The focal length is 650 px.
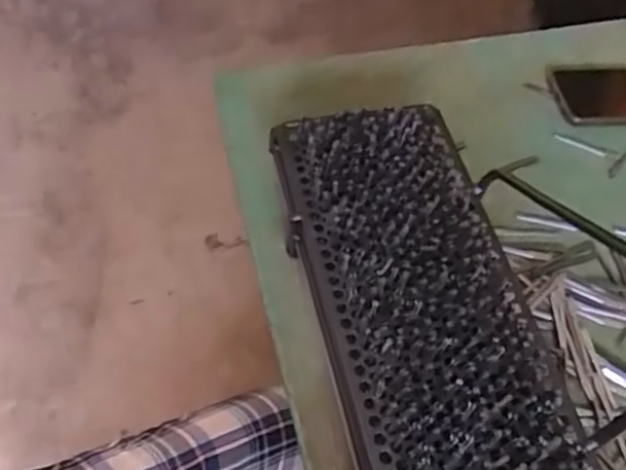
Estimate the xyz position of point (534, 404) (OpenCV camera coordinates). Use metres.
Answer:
(0.139, 0.107, 0.406)

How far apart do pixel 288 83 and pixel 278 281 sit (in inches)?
8.42

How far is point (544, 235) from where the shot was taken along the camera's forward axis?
23.19 inches

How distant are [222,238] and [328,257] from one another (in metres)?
0.838

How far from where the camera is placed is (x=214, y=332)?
116.0 centimetres

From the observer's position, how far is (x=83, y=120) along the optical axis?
4.917ft

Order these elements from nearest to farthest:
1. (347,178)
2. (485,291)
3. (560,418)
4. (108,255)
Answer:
(560,418) < (485,291) < (347,178) < (108,255)

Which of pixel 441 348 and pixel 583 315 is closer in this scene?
pixel 441 348

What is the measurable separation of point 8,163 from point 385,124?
1199mm

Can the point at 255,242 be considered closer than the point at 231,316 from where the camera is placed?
Yes

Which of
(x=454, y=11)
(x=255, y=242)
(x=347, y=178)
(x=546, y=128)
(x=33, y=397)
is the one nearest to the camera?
(x=347, y=178)

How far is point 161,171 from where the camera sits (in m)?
1.382

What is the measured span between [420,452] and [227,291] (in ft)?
2.828

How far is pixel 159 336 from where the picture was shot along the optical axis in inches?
45.60

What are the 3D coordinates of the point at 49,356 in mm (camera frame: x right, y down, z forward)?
(-456, 210, 1110)

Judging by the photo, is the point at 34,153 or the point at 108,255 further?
the point at 34,153

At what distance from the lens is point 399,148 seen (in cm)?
52.6

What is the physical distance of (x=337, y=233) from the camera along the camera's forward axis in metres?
0.486

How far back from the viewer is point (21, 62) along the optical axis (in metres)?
1.559

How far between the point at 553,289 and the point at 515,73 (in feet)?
0.848

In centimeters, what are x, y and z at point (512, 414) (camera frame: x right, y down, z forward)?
(12.4, 11.2, 40.2)

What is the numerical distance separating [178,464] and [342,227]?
23.5cm

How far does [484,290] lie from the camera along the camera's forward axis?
45.6 centimetres
